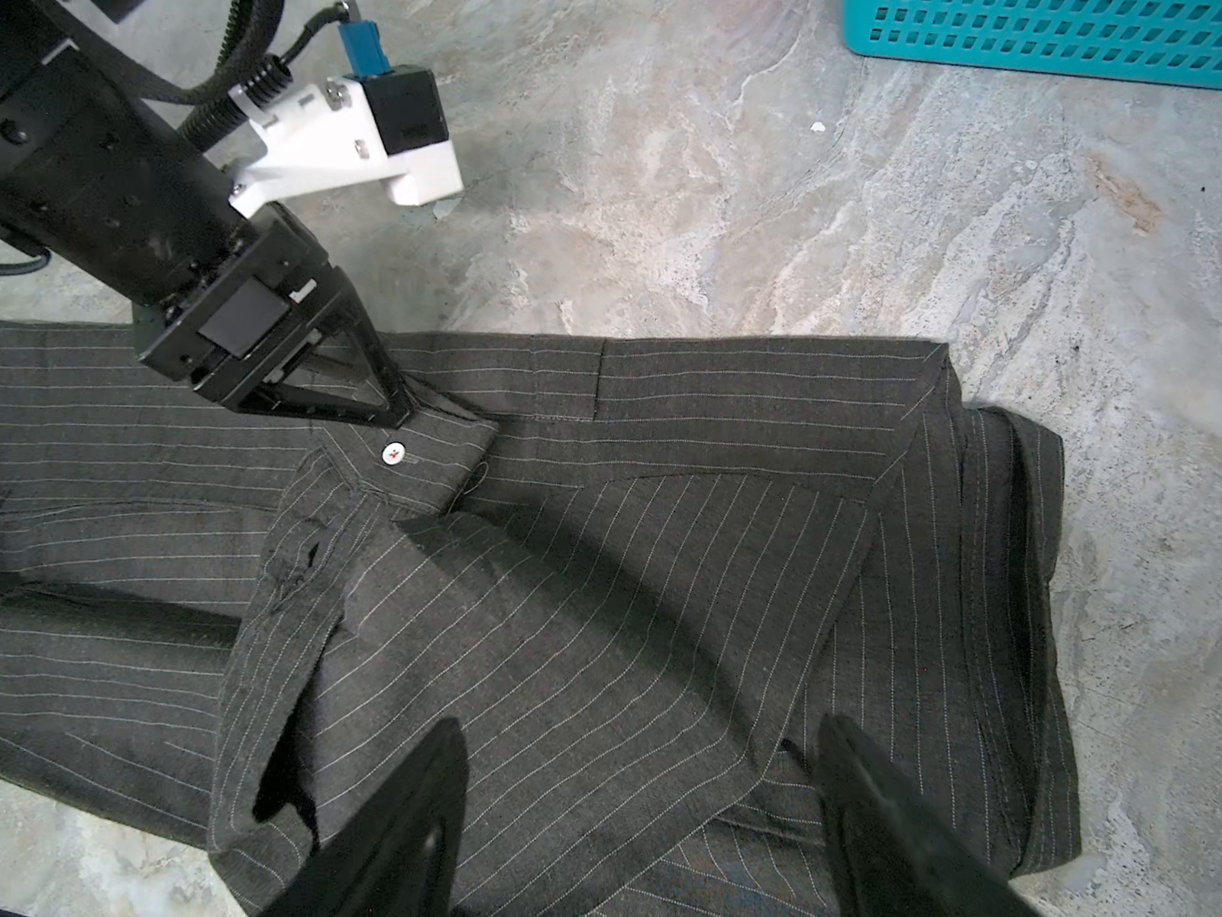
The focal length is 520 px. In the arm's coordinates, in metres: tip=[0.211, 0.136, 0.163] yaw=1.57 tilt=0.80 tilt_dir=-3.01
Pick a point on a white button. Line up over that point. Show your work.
White button: at (392, 453)
Going straight down, the gripper lands at: (670, 686)
Offset right in the image ≈ -0.148 m
Offset up in the image ≈ 0.106 m
Image right, in the arm's axes = (cos(yaw), sin(yaw)) = (cos(1.57), sin(1.57)) = (0.001, 1.000)
Image up, in the arm's axes = (-sin(yaw), cos(yaw)) = (-1.000, 0.001)
Move = offset right × image right + offset up × image up = -0.148 × (0.001, 1.000) + 0.106 × (-1.000, 0.001) = (-0.106, -0.148) m
Target = tip + move = (0.211, 0.136) + (-0.106, -0.148) = (0.105, -0.012) m
Distance to move = √((-0.106)² + (-0.148)²) = 0.182 m
Lined up already (within 0.02 m)? 0.182 ≥ 0.02, so no
